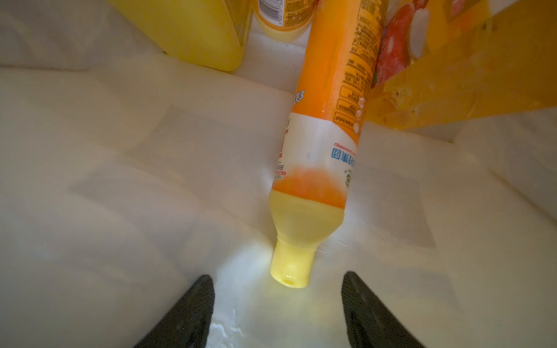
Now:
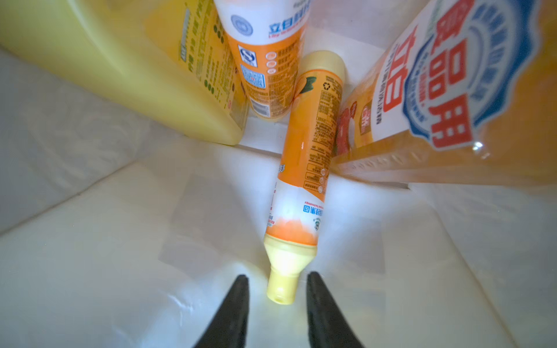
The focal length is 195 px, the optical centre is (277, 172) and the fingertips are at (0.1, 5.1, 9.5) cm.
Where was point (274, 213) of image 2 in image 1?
[286, 160]
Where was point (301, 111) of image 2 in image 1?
[334, 9]
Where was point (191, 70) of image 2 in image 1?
out of view
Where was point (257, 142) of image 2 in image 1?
[261, 70]
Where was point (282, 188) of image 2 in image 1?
[300, 124]
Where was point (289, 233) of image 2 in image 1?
[308, 188]
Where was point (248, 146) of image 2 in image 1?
[248, 76]
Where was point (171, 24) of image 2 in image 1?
out of view
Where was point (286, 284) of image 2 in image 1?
[299, 261]
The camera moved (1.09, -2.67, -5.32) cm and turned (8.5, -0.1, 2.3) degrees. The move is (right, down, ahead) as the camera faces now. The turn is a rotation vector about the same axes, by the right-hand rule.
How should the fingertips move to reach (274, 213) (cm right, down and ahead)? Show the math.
Same point in image 1: (286, 160)
Lens distortion: small, but non-square pixels can throw off triangulation
Depth ≈ 18.1 cm
Right of the camera ≈ -0.3 cm
Down from the camera ≈ 3.5 cm
From the fingertips = (right, down, depth) - fingertips = (-0.3, 3.5, 18.1) - (0.1, 5.1, 9.5) = (-0.4, -1.6, 8.6) cm
Between the fingers? no
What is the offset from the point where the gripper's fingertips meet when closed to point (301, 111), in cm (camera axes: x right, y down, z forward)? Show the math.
Same point in image 1: (334, 9)
Lens distortion: small
With the camera's turn undone = (334, 9) rotated by (-8.5, 0.1, -2.3) degrees = (323, 51)
Disparity in y = 51 - 111 = -60 px
Pixels from centre = 51 - 172 = -121 px
Depth = (focal length · move down - pixels from centre · move ahead) / disparity = (195 · (-2.67) - (-121) · (-5.32)) / (-60) = (-520.65 - 643.72) / (-60) = -1164.37 / (-60) = 19.4 cm
Right of the camera ≈ 2.4 cm
Down from the camera ≈ -5.6 cm
From the fingertips = (right, down, depth) - fingertips = (2.4, -5.6, 19.4) - (0.1, 5.1, 9.5) = (2.3, -10.7, 9.9) cm
Between the fingers? no
